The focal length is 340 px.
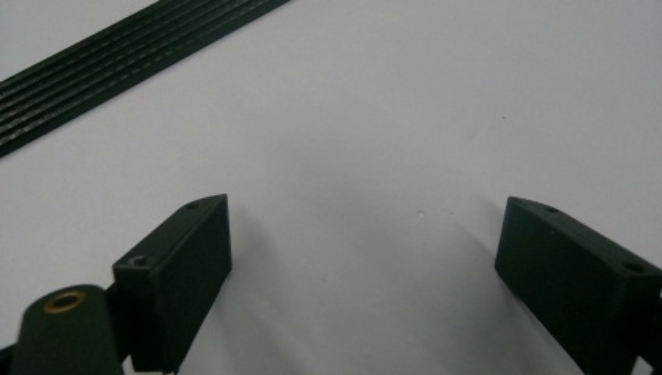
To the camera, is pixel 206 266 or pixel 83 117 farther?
pixel 83 117

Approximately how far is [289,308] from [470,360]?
5.1cm

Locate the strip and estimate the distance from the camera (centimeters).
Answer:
(133,66), 13.7 centimeters

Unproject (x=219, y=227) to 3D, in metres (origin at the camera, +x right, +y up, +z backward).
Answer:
(-0.027, -0.010, -0.082)

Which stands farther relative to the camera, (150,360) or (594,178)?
(594,178)

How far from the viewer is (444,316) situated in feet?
0.315

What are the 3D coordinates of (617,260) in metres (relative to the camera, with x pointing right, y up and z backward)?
(0.051, -0.013, -0.060)

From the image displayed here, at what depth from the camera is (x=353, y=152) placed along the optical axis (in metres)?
0.122

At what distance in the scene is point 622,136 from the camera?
4.94 inches

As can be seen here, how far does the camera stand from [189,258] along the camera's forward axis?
68 mm

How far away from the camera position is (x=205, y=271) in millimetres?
74

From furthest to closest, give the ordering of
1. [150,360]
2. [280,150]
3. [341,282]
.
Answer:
[280,150], [341,282], [150,360]

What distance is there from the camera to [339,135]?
12.5 centimetres

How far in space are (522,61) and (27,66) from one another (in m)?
0.209

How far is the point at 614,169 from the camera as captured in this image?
119mm

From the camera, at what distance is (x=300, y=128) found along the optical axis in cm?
12.7

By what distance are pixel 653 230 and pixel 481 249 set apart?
2.25 inches
